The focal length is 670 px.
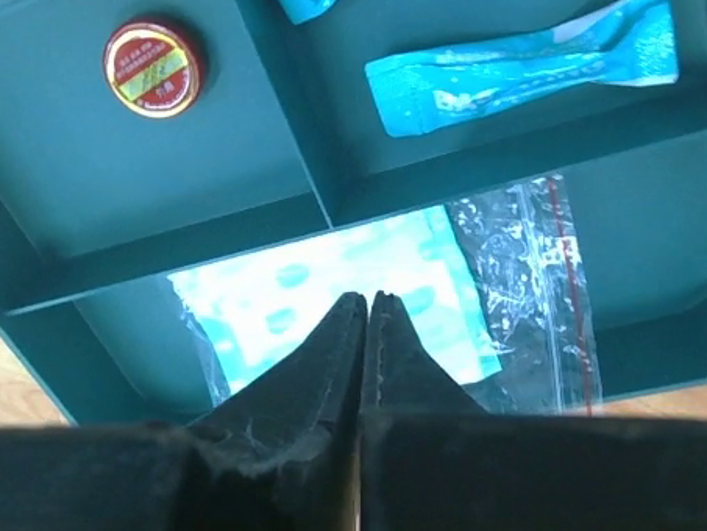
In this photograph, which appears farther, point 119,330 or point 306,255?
point 119,330

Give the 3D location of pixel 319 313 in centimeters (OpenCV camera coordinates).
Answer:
(-1.0, 1.5, 21.4)

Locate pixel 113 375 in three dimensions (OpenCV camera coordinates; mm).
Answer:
(-84, 38, 241)

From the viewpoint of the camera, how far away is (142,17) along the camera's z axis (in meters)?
0.17

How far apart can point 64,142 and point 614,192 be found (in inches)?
6.14

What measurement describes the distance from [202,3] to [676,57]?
11.9cm

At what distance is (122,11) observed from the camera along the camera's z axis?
169 mm

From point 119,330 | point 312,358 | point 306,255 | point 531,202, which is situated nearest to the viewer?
point 312,358

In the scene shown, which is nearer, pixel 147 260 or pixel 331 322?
pixel 331 322

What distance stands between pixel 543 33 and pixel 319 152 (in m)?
0.06

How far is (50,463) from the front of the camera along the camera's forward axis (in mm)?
35

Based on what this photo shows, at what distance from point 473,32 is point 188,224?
0.10 metres

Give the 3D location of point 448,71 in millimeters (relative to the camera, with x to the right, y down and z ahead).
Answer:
(24, -48, 162)

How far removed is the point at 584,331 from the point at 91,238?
152 mm

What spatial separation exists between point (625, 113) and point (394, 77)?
6.0cm

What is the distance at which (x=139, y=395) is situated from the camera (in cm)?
25.1

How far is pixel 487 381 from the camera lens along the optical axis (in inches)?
8.08

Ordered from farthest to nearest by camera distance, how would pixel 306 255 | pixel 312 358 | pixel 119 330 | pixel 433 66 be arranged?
1. pixel 119 330
2. pixel 306 255
3. pixel 433 66
4. pixel 312 358

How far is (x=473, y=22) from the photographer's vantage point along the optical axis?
16.2 cm

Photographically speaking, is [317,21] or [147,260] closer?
[317,21]

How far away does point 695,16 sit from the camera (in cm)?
15.3

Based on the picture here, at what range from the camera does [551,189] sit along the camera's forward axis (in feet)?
0.59

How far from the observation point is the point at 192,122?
0.19 metres
